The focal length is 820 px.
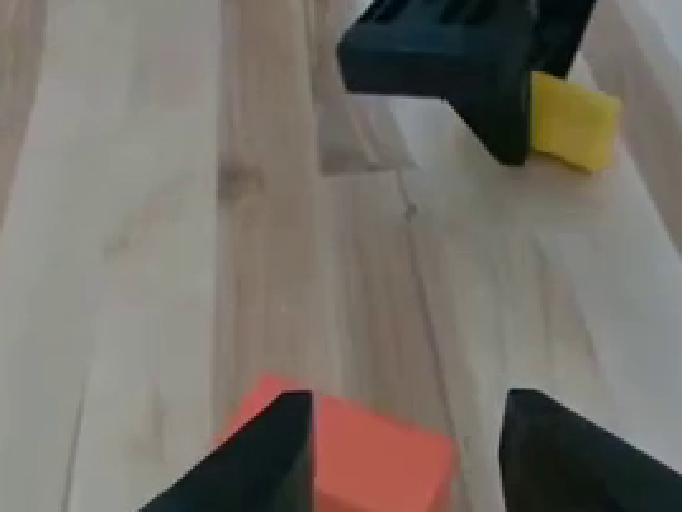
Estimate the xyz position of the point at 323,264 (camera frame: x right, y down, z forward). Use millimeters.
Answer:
(-7, 4, 314)

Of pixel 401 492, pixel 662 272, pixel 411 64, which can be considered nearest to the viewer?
pixel 401 492

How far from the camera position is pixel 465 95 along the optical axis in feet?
0.84

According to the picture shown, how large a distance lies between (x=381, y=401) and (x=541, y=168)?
0.440ft

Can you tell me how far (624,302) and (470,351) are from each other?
2.39 inches

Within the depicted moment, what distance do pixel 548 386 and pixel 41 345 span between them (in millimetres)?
177

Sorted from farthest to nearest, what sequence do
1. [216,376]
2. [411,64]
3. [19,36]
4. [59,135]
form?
1. [19,36]
2. [59,135]
3. [216,376]
4. [411,64]

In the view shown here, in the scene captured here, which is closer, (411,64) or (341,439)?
(341,439)

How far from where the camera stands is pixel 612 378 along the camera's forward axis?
27.4 cm

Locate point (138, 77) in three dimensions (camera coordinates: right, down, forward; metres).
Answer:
(-0.099, -0.086, 0.402)

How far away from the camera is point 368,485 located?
21.9 cm

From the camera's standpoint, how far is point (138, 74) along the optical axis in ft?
1.32

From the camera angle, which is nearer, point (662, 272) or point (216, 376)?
point (216, 376)

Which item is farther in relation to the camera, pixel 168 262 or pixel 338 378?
pixel 168 262

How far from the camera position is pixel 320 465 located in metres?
0.22

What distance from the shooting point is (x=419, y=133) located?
366mm

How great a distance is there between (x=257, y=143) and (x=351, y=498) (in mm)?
191

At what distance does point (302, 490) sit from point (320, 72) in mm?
331

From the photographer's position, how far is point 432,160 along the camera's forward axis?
0.35m

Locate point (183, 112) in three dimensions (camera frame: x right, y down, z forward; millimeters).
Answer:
(-73, -66, 382)

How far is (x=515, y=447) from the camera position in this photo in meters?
0.10

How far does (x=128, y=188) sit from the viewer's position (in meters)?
0.35

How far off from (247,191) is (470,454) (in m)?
0.15
